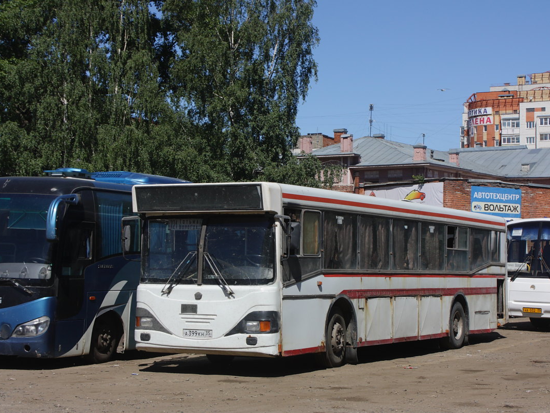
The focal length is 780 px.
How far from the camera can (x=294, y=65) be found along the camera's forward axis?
120 feet

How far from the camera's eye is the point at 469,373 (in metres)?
11.8

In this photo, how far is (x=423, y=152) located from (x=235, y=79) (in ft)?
89.5

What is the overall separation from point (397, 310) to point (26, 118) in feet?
96.8

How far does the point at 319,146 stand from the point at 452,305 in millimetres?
51397

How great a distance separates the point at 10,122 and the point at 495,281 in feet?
80.8

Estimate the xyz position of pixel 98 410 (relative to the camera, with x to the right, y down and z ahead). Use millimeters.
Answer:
(-1849, 2127, 8200)

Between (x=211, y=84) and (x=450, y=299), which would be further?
(x=211, y=84)

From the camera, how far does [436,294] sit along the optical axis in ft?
49.8

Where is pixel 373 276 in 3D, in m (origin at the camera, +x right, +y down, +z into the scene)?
(1.65, 1.18, 13.07)

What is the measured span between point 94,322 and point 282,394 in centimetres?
438

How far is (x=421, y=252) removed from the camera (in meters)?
14.7

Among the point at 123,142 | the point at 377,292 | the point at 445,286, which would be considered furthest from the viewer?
the point at 123,142

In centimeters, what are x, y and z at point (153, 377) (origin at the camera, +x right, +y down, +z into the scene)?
(-170, 238, 1092)

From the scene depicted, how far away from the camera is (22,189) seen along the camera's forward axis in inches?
472

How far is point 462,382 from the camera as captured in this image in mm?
10682

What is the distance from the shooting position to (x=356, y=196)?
42.2 ft

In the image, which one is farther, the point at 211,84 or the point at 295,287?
the point at 211,84

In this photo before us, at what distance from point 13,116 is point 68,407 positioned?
104 feet

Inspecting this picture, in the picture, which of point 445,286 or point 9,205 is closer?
point 9,205

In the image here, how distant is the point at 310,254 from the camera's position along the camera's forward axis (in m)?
11.4

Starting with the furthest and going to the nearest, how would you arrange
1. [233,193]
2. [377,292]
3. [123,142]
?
[123,142] → [377,292] → [233,193]

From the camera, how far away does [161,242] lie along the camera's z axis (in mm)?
11229
